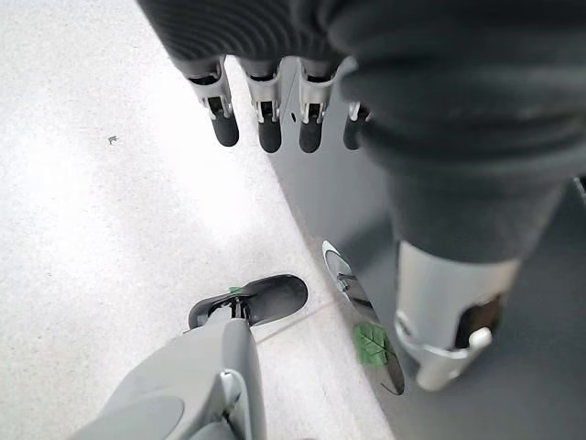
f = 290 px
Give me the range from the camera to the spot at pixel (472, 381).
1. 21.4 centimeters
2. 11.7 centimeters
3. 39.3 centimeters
1.
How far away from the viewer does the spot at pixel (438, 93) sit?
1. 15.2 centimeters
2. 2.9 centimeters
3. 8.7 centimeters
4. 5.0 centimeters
4.
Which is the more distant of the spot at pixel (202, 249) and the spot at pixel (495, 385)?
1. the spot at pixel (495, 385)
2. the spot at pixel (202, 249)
2.
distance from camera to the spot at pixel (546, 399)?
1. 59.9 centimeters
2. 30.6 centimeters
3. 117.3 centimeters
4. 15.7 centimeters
4.
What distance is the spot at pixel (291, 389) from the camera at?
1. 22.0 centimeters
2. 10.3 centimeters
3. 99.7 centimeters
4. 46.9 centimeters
4.
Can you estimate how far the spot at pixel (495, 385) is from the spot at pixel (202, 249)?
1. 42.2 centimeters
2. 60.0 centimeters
1.
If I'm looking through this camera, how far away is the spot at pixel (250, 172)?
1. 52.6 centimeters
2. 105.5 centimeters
1.
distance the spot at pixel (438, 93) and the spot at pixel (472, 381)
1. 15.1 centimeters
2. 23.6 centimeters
2.
